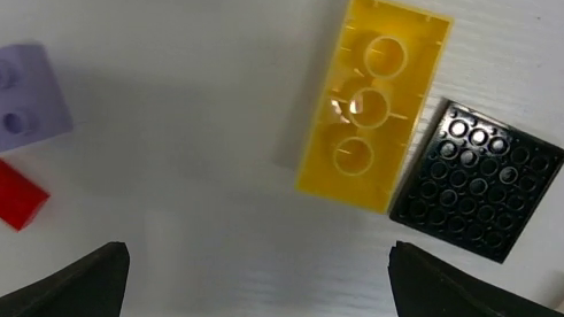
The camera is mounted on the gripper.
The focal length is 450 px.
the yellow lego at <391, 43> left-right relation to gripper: right
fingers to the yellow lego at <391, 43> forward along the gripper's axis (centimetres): 3.8
